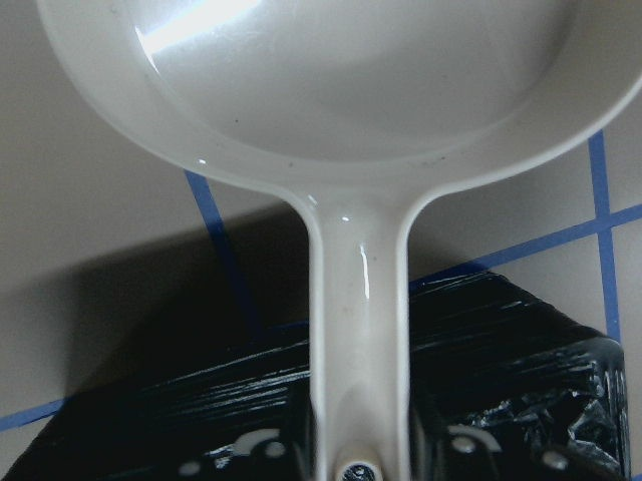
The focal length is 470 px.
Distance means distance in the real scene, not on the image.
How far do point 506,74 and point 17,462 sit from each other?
0.304 meters

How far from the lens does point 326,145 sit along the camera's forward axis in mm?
204

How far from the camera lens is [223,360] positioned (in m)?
0.283

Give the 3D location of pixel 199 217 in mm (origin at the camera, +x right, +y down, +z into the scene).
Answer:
(-73, -14, 275)

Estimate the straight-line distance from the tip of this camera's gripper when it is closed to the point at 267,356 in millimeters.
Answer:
122

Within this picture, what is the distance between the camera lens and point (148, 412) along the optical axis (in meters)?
0.251

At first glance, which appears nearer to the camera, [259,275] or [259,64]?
[259,64]

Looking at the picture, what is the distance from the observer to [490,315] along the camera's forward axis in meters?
0.247

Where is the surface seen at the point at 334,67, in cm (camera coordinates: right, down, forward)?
(0.5, -7.6, 20.2)

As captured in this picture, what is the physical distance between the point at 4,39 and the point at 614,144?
0.349m

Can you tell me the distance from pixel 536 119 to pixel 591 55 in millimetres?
31

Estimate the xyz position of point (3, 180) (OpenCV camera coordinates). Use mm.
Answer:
(-177, -34, 257)

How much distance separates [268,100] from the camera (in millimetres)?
204

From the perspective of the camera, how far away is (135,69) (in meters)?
0.190

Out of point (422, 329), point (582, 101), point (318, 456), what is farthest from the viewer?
point (422, 329)

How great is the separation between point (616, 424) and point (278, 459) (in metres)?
0.173

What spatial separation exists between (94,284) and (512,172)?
24.2cm

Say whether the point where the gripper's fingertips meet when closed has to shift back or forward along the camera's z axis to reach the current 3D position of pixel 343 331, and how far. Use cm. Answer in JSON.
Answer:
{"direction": "back", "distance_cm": 1.8}

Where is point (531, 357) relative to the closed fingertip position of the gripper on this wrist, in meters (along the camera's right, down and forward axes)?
(0.081, -0.006, 0.047)

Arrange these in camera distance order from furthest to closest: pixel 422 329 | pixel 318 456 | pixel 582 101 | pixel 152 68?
pixel 422 329 > pixel 152 68 > pixel 582 101 > pixel 318 456

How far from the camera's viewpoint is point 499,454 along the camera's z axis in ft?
0.362

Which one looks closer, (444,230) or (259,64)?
(259,64)

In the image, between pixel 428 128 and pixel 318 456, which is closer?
pixel 318 456

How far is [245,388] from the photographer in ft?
0.824

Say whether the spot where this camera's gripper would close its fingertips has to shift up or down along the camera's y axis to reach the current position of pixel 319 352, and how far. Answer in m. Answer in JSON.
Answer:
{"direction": "up", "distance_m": 0.024}

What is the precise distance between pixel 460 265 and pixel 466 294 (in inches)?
1.13

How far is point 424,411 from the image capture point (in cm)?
13.7
